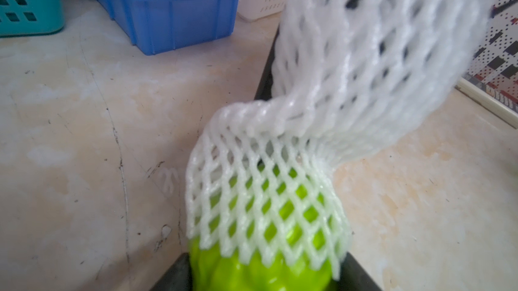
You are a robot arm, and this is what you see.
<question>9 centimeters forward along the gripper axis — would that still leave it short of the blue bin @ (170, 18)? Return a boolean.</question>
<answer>true</answer>
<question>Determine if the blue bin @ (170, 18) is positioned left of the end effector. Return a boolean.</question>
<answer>true</answer>
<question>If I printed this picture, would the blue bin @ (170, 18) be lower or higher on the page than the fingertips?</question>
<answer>higher</answer>
